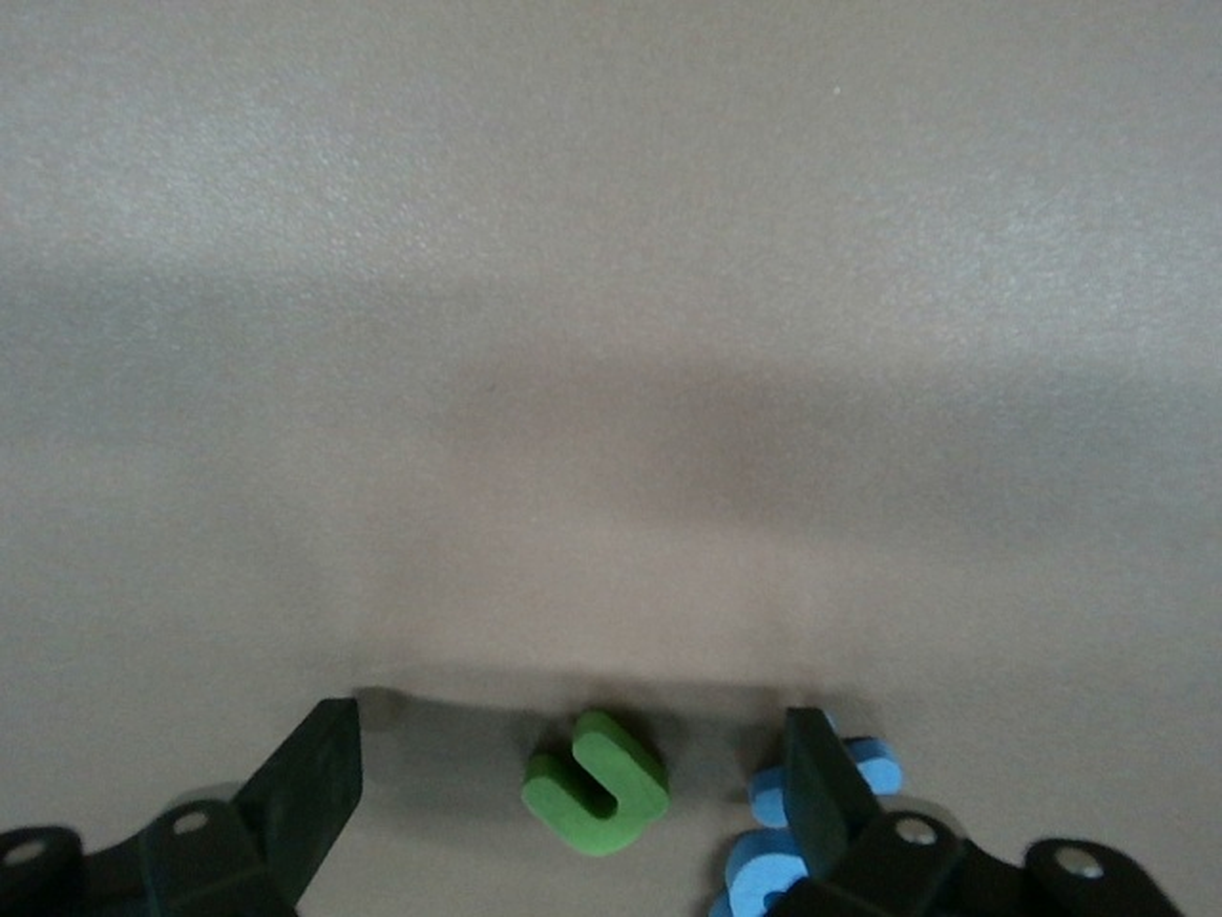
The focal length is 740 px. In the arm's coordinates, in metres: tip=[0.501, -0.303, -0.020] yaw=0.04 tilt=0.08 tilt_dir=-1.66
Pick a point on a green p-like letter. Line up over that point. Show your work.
Green p-like letter: at (600, 801)
Spot straight below the gripper: (570, 746)
Error right in the image ≈ 0.008 m
Error up in the image ≈ -0.004 m
Image right, in the arm's axes = (cos(yaw), sin(yaw)) = (cos(0.04), sin(0.04)) = (0.999, 0.040)
Image up, in the arm's axes = (-sin(yaw), cos(yaw)) = (-0.040, 0.999)
Move = error right × image right + error up × image up = 0.008 × (0.999, 0.040) + (-0.004) × (-0.040, 0.999) = (0.008, -0.004) m
New position = tip + move = (0.501, -0.303) + (0.008, -0.004) = (0.509, -0.307) m
Distance to move = √(0.008² + (-0.004)²) = 0.009 m
Already lined up (within 0.02 m)? 0.009 < 0.02, so yes
